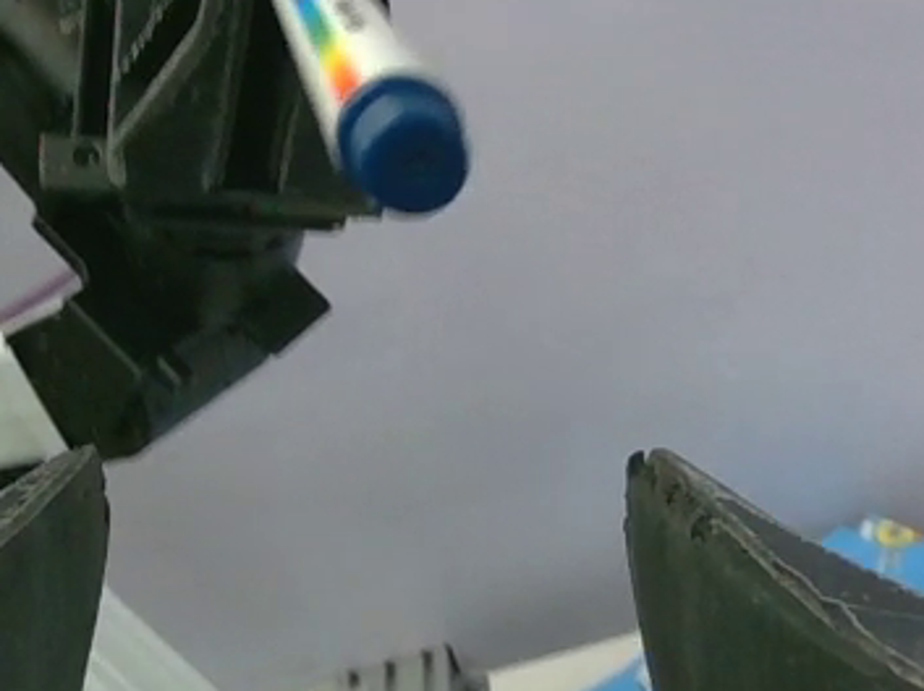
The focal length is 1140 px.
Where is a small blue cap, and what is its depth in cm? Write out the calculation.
Position in the image: (401, 140)
Edges: (403, 77), (403, 213)
Size in pixels = 213 − 77 = 136 px
True size ≈ 1.0 cm
Depth = focal length × true size ÷ size in pixels = 1140 × 1.0 ÷ 136 = 8.4 cm
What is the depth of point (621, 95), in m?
0.72
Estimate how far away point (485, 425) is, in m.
0.80
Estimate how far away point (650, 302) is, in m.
0.77
